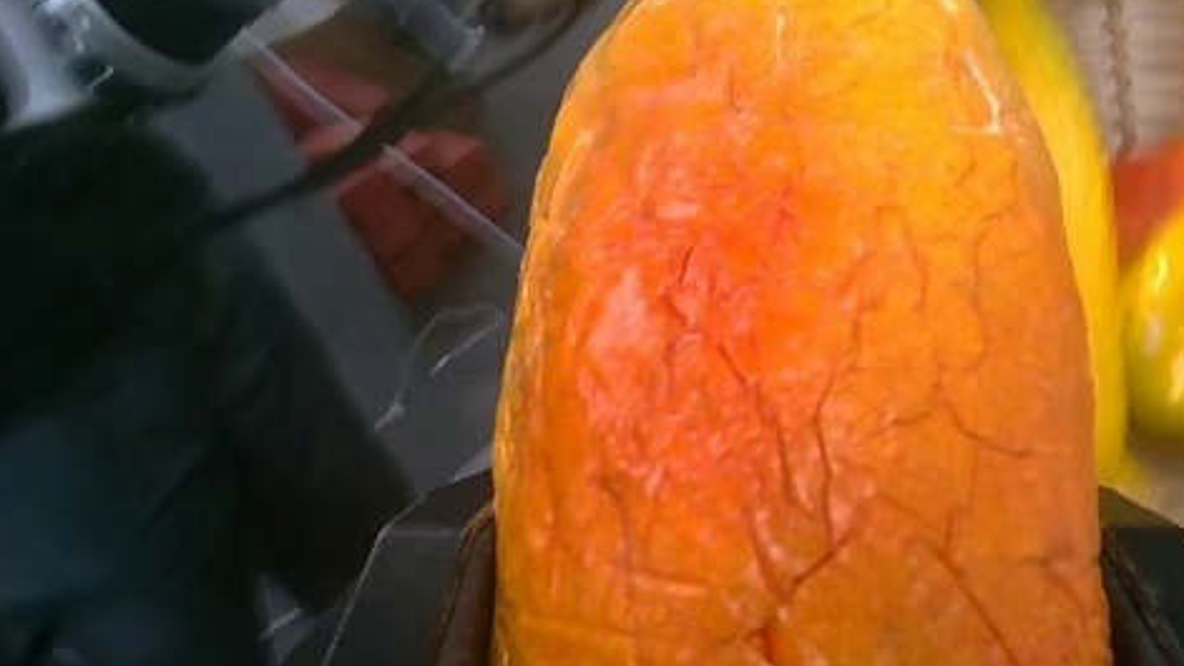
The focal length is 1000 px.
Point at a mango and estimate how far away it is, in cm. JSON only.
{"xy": [813, 508], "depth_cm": 5.9}
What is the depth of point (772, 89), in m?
0.071
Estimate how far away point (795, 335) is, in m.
0.062
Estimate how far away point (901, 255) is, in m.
0.064
